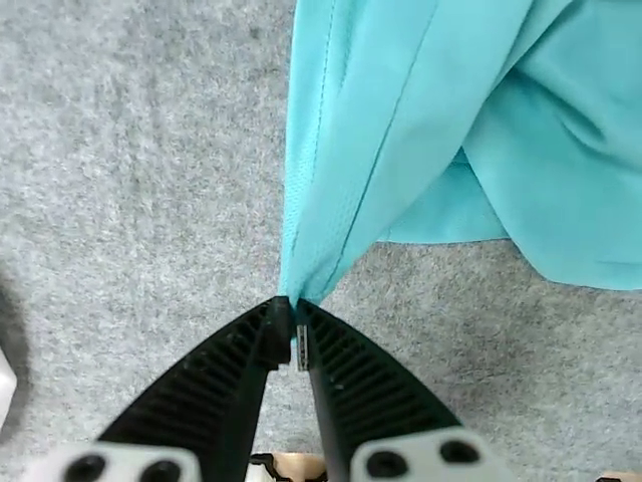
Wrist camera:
sensor-to-pixel (182,174) distance ... 19.7 cm.
depth of pixel (133,441) ... 7.9 cm.
distance camera to pixel (177,386) ... 9.4 cm.
